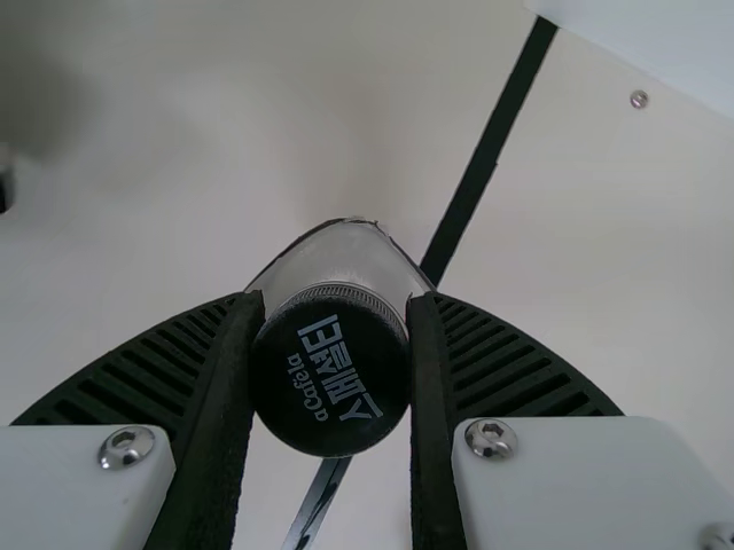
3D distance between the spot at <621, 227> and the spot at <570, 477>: 32.9cm
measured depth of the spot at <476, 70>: 32.9cm
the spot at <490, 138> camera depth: 32.9cm
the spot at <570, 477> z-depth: 5.8cm
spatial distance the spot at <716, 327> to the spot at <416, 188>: 25.4cm
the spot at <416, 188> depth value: 32.4cm
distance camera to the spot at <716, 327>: 34.2cm
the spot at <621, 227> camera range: 33.6cm
